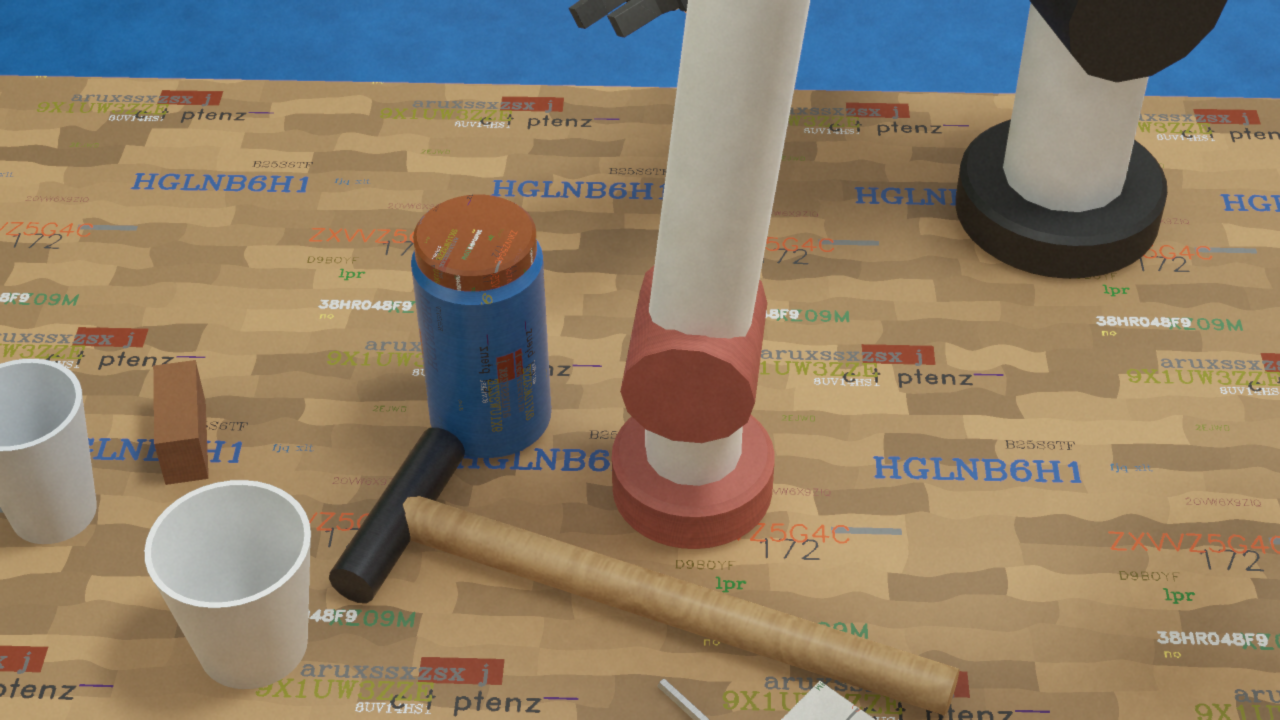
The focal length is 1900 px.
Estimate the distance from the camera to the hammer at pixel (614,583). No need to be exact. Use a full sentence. From where the picture was taken, the hammer at pixel (614,583) is about 100 cm away.
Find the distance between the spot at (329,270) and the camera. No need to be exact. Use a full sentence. From the viewpoint of this photo, the spot at (329,270) is 120 cm away.
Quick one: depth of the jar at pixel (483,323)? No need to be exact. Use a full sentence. The camera is separated from the jar at pixel (483,323) by 101 cm.
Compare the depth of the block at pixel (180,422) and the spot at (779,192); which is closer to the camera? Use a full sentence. Between the block at pixel (180,422) and the spot at (779,192), the one more in the foreground is the block at pixel (180,422).
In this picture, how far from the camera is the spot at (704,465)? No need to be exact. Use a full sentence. The spot at (704,465) is at a depth of 102 cm.
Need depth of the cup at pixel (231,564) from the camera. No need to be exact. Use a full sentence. The depth at the cup at pixel (231,564) is 100 cm.
